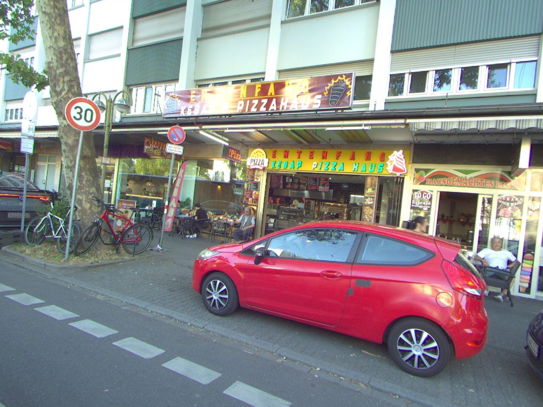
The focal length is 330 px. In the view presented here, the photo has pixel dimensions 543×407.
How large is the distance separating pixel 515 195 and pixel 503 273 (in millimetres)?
1832

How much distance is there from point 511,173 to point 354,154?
3.63m

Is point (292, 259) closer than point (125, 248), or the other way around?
point (292, 259)

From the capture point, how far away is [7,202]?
7.54 metres

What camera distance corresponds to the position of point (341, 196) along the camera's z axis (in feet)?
51.9

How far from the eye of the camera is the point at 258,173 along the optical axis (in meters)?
11.2

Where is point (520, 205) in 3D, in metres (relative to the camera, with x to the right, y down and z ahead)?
(5.70, 0.04, 7.94)

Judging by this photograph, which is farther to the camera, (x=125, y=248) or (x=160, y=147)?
(x=160, y=147)

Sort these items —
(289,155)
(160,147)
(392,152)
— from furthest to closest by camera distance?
(160,147) > (289,155) > (392,152)

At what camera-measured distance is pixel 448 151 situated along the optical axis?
8.62 metres

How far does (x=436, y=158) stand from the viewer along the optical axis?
873 centimetres

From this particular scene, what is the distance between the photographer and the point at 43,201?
6828 mm

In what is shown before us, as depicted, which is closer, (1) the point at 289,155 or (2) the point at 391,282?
(2) the point at 391,282

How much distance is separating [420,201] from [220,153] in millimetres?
6693

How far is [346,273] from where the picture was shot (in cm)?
382

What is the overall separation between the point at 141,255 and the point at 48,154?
1360 cm

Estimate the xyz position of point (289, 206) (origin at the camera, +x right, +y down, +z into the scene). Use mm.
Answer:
(880, 124, 16967)

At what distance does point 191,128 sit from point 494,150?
7844mm

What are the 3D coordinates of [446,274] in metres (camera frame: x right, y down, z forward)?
(1.80, 0.71, 3.51)

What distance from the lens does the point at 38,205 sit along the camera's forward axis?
7186 mm

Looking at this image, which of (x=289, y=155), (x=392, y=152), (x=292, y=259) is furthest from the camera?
(x=289, y=155)

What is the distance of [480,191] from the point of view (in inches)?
327

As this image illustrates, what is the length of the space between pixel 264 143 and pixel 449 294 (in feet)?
27.5
